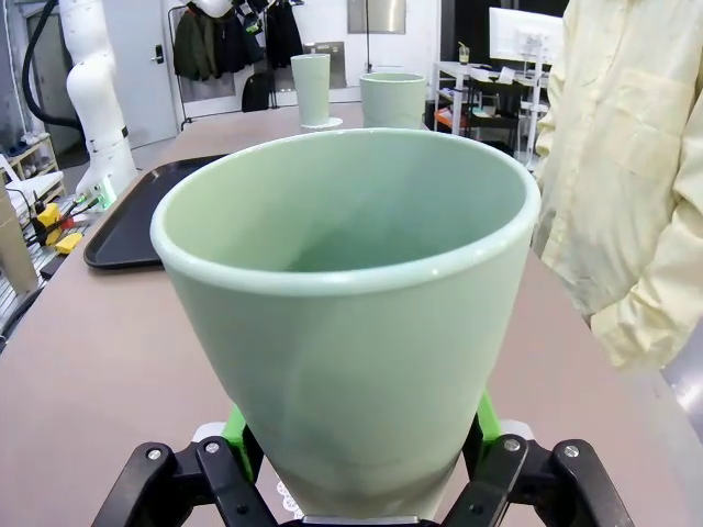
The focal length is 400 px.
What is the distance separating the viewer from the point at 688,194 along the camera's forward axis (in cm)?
37.5

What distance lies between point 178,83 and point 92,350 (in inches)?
167.83

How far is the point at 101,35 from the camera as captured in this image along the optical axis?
678 millimetres

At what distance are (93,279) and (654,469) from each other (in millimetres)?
566

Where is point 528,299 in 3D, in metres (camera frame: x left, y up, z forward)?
(-0.163, -0.023, 0.346)

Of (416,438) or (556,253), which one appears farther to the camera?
(556,253)

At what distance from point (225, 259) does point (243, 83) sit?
4293 millimetres

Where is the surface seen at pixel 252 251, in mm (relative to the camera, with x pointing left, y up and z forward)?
(28, 6, 109)

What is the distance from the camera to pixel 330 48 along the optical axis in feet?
11.998

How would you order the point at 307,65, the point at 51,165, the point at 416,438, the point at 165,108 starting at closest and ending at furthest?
the point at 416,438 → the point at 307,65 → the point at 51,165 → the point at 165,108

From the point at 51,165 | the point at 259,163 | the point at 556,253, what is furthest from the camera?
the point at 51,165

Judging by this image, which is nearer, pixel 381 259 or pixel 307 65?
pixel 381 259

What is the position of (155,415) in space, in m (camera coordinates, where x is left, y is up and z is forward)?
(0.146, -0.104, 0.257)

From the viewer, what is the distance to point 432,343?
0.198 ft

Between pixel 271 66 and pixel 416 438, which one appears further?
pixel 271 66

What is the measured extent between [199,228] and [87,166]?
15.461 ft

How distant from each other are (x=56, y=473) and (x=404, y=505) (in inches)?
10.51

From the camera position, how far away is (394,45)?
12.245 feet

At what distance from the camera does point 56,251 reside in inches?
29.09

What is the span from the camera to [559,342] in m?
0.301

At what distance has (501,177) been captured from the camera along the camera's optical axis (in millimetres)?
85

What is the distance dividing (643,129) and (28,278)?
3.610ft

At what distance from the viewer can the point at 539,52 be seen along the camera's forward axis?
2508 mm
